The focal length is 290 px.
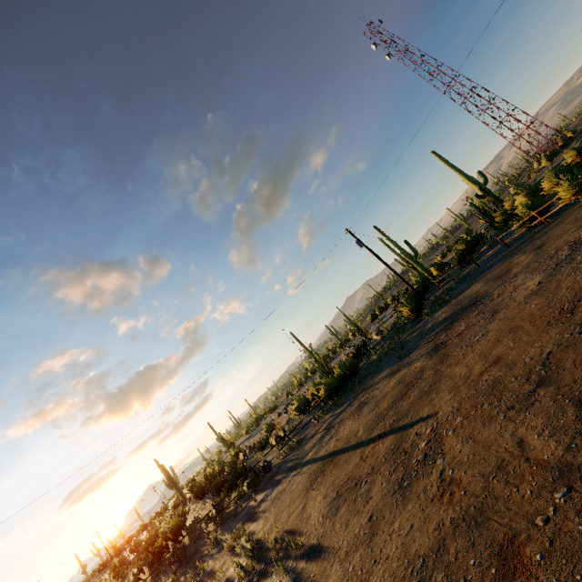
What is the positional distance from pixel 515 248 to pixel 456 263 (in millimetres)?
8954

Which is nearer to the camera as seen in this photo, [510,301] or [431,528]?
[431,528]

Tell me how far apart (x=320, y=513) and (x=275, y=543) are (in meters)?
2.01

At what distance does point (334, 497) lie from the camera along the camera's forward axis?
750 cm

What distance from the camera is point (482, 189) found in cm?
2536

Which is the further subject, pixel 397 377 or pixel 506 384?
pixel 397 377

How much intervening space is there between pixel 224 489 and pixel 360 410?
1385 cm

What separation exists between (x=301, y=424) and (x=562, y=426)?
20.6m

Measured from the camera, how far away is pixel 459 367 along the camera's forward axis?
316 inches

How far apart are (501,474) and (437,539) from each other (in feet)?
4.05

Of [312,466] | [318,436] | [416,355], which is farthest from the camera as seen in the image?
[318,436]

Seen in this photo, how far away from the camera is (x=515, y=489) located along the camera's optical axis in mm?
3615

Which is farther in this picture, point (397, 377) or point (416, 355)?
point (416, 355)

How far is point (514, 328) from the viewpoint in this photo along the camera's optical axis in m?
7.27

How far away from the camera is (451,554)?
3584 millimetres

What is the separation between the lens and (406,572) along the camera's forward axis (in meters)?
3.88

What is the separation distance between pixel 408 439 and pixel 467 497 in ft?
9.70

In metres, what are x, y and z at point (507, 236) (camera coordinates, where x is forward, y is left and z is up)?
(20.39, -15.20, 3.79)

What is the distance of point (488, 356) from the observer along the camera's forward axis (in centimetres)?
719

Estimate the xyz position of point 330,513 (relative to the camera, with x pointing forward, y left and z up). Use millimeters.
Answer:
(7000, -952, -5348)

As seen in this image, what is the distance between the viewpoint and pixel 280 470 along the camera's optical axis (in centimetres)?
1499

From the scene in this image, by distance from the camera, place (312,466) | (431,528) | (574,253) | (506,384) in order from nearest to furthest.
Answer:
(431,528), (506,384), (574,253), (312,466)

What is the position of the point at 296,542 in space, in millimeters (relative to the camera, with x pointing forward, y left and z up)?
(7207, -124, -6227)
